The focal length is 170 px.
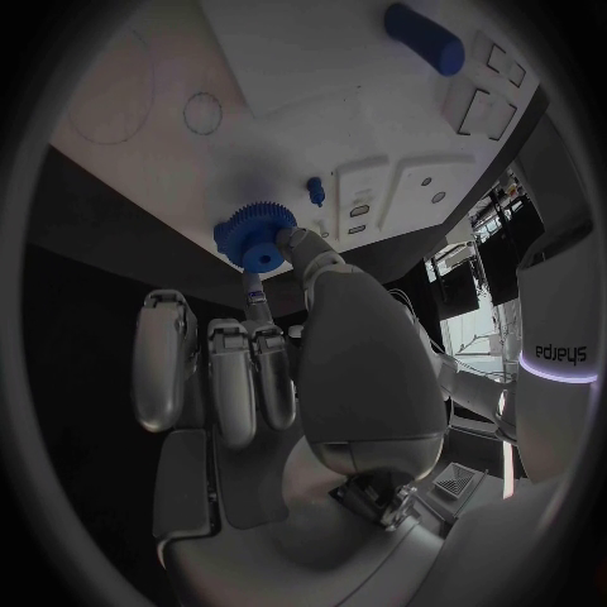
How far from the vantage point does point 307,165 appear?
12.0cm

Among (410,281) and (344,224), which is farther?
(410,281)

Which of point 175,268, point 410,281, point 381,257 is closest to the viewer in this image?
point 175,268

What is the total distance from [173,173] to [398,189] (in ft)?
0.687

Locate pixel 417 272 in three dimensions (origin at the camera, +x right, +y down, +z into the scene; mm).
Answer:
(1166, -243, 1427)

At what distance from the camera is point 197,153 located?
3.30 inches

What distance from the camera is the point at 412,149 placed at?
0.110 m

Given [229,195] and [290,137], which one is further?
[229,195]

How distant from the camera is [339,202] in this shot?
15.9cm

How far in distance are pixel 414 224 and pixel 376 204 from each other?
12.3 cm

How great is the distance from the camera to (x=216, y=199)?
0.124 metres

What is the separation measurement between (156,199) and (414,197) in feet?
0.880

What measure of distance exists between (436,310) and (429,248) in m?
1.312

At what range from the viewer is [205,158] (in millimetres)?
89

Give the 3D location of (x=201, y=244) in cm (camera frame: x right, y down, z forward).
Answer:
(-11.1, -5.3, 16.9)

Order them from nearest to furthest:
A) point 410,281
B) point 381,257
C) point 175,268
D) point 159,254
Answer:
1. point 159,254
2. point 175,268
3. point 381,257
4. point 410,281

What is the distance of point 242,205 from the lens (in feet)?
0.460

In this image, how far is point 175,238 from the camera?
0.146 metres

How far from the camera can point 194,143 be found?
0.077m

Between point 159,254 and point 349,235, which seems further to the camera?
point 349,235

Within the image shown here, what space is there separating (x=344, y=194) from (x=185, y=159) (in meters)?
0.137

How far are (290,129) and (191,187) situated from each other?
8.2 centimetres

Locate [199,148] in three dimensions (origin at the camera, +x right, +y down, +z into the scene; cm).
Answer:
(-6.6, -8.1, 8.1)
